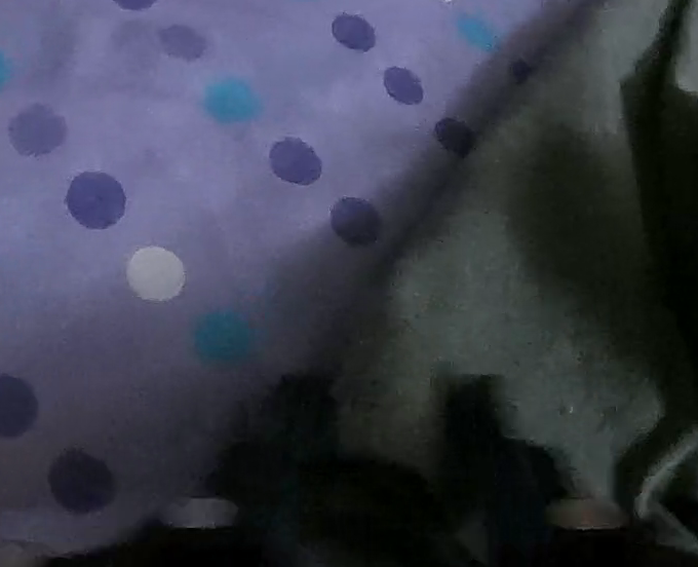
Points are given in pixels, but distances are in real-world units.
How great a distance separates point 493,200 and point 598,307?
3.7cm

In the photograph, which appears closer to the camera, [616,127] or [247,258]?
[247,258]

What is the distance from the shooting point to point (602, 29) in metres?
0.19

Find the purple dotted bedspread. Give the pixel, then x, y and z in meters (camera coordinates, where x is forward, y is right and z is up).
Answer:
[89, 105], at (0.130, -0.059, 0.039)

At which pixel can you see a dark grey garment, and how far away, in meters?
[653, 208], 0.165 meters

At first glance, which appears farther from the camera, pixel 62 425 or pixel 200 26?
pixel 200 26

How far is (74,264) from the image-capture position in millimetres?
120

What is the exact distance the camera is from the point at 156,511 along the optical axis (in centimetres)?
11.3

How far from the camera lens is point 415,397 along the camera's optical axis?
125mm

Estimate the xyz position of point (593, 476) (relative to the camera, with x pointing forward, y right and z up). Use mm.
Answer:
(133, 55, -45)

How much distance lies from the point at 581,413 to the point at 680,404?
0.101 ft

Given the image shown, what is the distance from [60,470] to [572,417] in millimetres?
109

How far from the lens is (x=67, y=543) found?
0.10 metres

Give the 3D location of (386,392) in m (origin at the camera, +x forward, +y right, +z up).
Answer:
(0.124, 0.007, -0.022)

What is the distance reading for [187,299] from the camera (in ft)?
0.42

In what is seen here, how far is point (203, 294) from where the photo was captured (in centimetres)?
13.0

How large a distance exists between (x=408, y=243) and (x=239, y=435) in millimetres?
60

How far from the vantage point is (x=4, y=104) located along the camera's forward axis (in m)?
0.12

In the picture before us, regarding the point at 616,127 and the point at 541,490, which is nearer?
the point at 541,490
